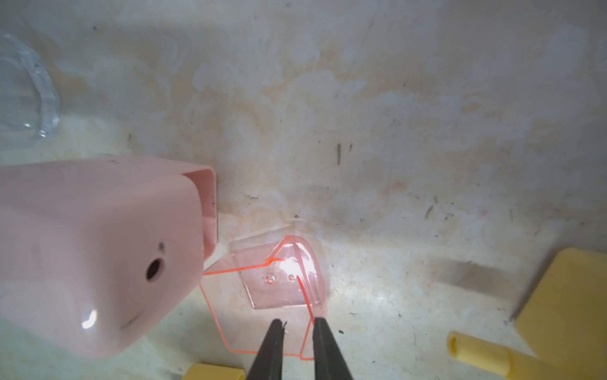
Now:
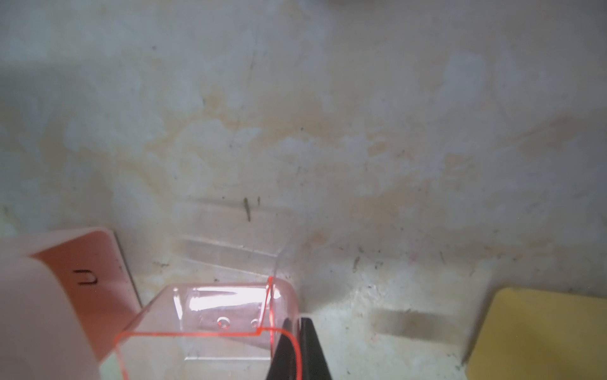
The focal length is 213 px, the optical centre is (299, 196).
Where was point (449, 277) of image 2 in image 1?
[514, 234]
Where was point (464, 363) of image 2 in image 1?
[512, 318]
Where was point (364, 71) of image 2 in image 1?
[472, 38]
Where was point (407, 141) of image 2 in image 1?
[499, 104]
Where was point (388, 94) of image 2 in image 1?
[489, 59]
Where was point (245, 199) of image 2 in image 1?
[338, 144]
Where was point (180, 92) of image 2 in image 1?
[302, 45]
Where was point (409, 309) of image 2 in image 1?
[469, 260]
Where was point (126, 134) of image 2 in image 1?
[247, 79]
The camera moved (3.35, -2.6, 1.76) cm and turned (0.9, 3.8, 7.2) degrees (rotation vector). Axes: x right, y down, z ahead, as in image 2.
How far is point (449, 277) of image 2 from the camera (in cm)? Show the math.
Match in image 1: (514, 234)
Lens distortion: small
Corrected for the turn = (514, 234) rotated by (-0.9, -3.8, -7.2) degrees = (491, 210)
Disparity in y = 210 - 277 = -67 px
Pixels from centre = 210 - 196 = 14 px
Depth = (focal length * move down - pixels from centre * move ahead) / disparity = (213 * (-2.6) - 14 * 1.76) / (-67) = (-553.8 - 24.64) / (-67) = -578.44 / (-67) = 8.6 cm
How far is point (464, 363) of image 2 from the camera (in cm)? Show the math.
Match in image 1: (512, 318)
Lens distortion: small, but non-square pixels can throw off triangulation
Depth by eye ≈ 10.1 cm
